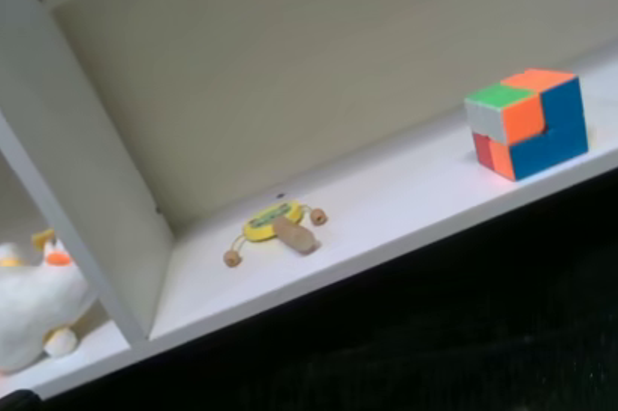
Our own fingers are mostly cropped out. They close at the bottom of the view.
I need to center on the cube at (529, 121). Shift left or right? -> right
What distance separates the cube at (529, 121) from the camera, in centimeters? -> 29.5
